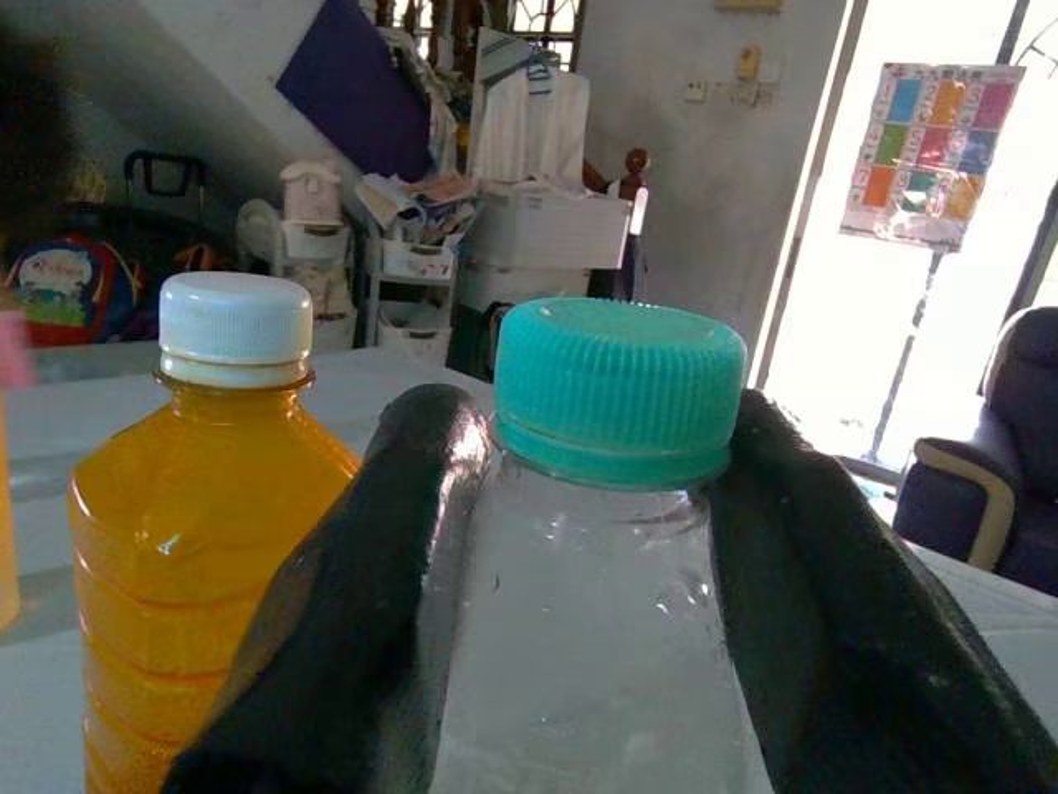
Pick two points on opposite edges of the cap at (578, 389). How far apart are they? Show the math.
Real size ~ 2.9 cm
Endpoints: (492, 378), (738, 411)
Size in pixels = sqrt((738 - 492)**2 + (411 - 378)**2) = 248 px
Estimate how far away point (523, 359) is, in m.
0.075
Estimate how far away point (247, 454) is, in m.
0.138
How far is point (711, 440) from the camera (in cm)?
7.5
